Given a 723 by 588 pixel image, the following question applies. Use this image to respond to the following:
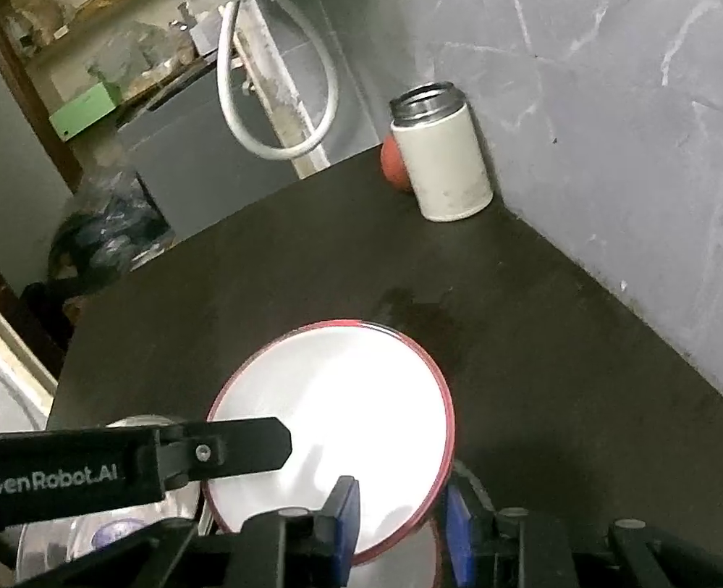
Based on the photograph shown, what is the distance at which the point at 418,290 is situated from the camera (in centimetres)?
39.0

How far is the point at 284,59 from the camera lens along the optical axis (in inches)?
32.36

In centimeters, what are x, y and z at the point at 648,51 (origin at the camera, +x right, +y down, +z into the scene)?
(11.6, -10.5, 18.4)

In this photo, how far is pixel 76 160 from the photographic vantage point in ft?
6.255

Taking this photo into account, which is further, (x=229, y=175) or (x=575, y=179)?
(x=229, y=175)

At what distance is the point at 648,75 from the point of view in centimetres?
19.2

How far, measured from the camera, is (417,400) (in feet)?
0.513

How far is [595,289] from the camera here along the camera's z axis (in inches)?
12.51

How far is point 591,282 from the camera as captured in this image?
0.323 meters

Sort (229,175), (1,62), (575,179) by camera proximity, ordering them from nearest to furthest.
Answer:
(575,179) → (229,175) → (1,62)

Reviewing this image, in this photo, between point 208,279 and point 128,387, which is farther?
point 208,279

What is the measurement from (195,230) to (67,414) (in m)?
0.898

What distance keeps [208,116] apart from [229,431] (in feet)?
3.768

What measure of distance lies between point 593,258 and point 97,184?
1938 mm

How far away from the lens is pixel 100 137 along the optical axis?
1.915m

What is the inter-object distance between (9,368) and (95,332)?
1.841 feet

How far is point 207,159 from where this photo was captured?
1.221m

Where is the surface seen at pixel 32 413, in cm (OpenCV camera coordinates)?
(-72.5, 23.7, 98.8)

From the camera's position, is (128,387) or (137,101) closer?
(128,387)

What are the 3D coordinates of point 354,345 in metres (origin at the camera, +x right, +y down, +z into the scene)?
(-0.002, 0.017, 0.173)

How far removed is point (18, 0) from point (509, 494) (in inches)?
93.18

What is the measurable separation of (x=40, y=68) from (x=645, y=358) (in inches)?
91.56

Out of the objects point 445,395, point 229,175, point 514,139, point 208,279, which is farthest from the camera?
point 229,175
